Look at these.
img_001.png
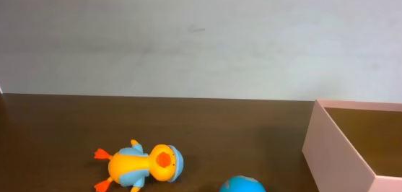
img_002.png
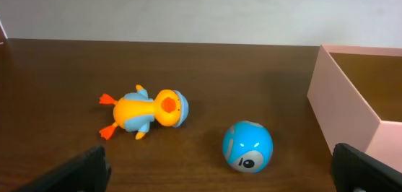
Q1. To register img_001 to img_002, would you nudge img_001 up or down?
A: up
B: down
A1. A

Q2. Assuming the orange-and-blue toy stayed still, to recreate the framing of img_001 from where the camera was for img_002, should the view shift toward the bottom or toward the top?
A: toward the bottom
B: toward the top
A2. B

